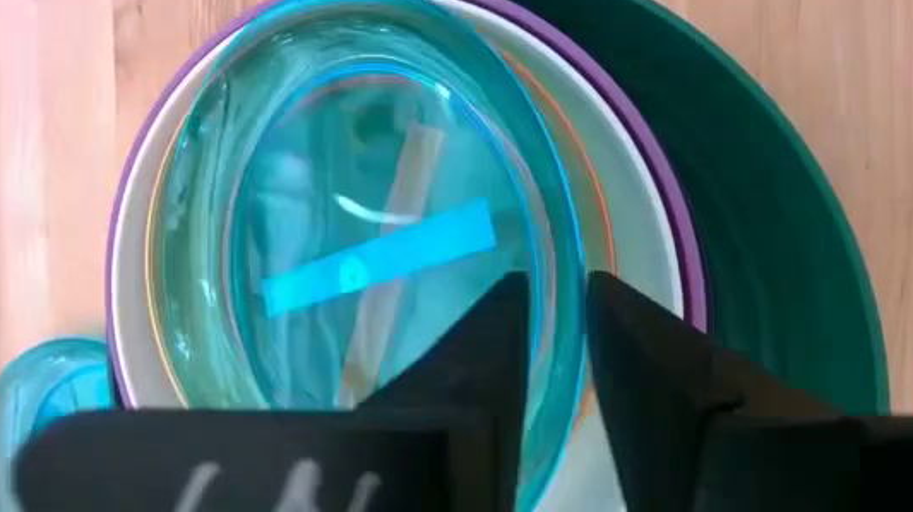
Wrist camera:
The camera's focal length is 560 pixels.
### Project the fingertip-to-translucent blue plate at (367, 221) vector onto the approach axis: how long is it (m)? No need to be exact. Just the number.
0.07

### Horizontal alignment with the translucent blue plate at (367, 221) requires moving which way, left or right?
left

